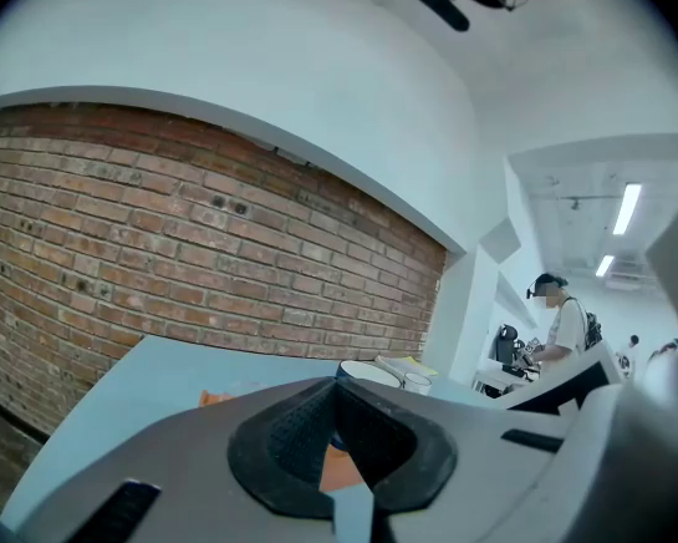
Report the point-to-point distance between point (219, 142) and point (472, 169). [cm] Number only. 128.6
What distance is point (219, 142) from the camera at (cm)? Number only. 47.2
What's the length of the vector from point (302, 269) to point (248, 298) (cm)? Number only. 20.1
Say which is more distant from the camera: point (437, 300) or point (348, 165). point (437, 300)
What distance is point (472, 169) from the camera at (cm)? Number only. 95.4
